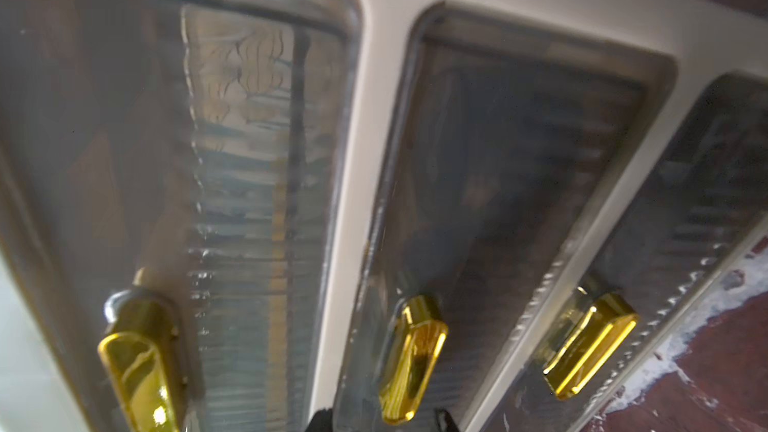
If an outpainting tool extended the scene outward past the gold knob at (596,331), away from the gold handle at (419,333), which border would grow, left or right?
right
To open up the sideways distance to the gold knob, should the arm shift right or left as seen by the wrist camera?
left
